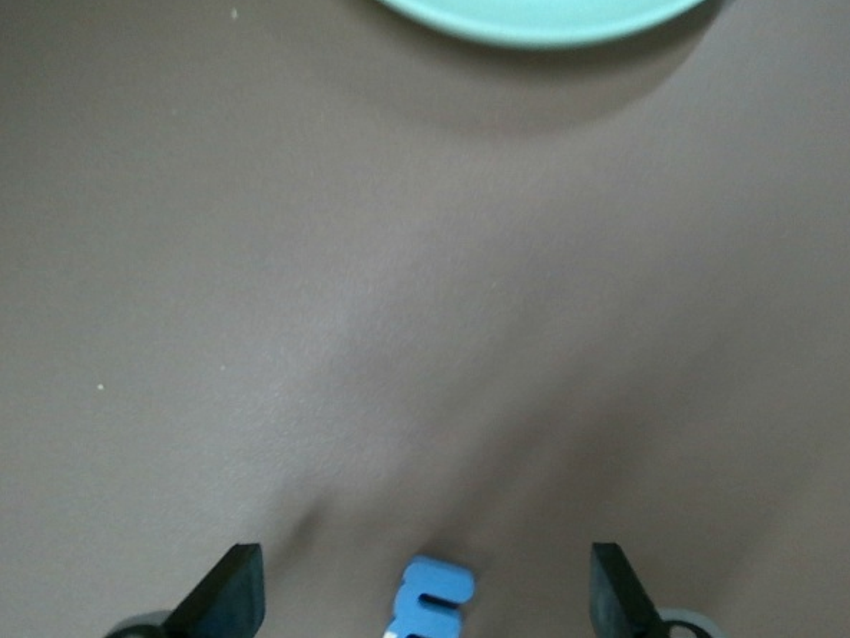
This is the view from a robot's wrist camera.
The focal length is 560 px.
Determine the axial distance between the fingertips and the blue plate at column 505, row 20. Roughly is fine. 4 cm more.
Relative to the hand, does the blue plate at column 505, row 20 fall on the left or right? Right!
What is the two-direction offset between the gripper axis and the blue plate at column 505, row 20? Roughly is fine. Go 2 cm to the right and 17 cm up.
